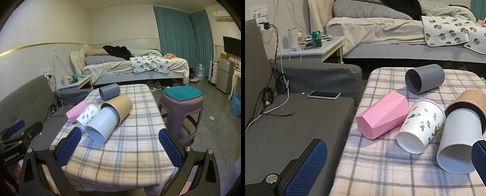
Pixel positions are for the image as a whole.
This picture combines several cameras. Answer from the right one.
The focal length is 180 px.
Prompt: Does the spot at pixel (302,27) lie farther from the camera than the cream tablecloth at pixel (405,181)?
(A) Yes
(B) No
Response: A

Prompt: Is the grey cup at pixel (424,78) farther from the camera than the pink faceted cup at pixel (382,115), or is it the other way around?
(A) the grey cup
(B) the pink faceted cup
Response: A

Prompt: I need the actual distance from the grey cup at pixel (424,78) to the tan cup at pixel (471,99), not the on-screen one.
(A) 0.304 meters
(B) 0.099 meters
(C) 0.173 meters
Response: C

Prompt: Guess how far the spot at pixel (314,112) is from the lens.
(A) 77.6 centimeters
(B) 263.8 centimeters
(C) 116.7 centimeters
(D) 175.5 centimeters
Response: A

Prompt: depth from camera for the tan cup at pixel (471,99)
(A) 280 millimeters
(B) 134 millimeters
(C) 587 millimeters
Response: A

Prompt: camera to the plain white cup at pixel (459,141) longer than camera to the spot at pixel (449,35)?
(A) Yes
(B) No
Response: B

